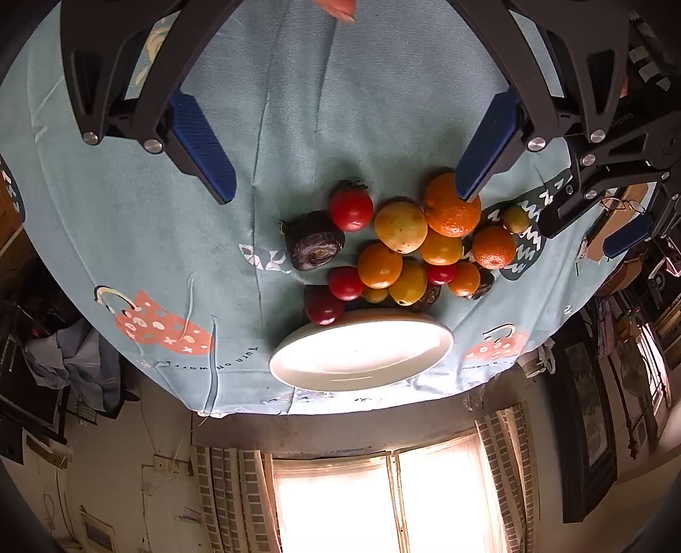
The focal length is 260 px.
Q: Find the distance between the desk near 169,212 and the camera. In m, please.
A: 0.157
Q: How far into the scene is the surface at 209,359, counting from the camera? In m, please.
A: 0.332
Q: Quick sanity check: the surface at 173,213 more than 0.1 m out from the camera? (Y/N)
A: Y
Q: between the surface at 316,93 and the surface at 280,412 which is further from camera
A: surface at 280,412
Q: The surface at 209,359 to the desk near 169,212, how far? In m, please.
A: 0.253
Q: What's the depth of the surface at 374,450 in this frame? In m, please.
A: 0.992
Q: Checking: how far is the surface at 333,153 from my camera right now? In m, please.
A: 0.152
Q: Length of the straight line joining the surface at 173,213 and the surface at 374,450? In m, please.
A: 1.213
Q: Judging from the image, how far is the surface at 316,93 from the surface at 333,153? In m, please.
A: 0.041
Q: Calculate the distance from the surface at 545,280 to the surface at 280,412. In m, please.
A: 0.656
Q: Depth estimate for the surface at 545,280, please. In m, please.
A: 0.293
